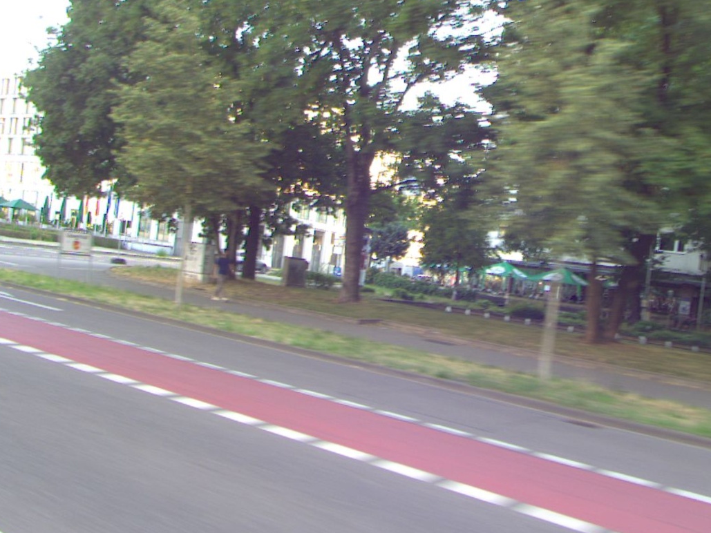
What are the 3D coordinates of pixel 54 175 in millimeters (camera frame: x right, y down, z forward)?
(-10557, -3066, 25489)

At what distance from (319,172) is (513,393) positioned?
17057 mm

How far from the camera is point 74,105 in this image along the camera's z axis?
2388 centimetres

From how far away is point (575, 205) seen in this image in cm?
1059

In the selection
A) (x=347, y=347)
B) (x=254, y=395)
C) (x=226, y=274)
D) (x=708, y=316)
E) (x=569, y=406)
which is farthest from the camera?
(x=708, y=316)

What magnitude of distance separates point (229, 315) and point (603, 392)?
403 inches

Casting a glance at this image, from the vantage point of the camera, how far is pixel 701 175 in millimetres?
12623

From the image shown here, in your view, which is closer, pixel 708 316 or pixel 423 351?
pixel 423 351

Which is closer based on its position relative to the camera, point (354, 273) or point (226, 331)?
point (226, 331)

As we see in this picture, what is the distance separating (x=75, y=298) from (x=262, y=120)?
6556 mm

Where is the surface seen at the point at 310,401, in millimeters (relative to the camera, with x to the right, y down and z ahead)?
(-546, 1628, 8568)

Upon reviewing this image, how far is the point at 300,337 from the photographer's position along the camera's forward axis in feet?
49.3

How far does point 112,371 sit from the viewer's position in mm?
8857

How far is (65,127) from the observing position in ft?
81.4

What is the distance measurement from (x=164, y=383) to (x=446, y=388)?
4791 millimetres

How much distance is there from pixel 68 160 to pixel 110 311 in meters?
9.94

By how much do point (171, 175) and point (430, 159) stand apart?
21.0ft

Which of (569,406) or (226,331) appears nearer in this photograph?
(569,406)

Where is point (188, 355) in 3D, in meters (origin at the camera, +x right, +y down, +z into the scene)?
(-2.65, 1.40, 11.25)

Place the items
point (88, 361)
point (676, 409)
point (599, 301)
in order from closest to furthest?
1. point (88, 361)
2. point (676, 409)
3. point (599, 301)

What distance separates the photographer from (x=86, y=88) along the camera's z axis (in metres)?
23.0

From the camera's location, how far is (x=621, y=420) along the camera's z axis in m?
9.56

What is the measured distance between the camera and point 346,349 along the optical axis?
46.6ft
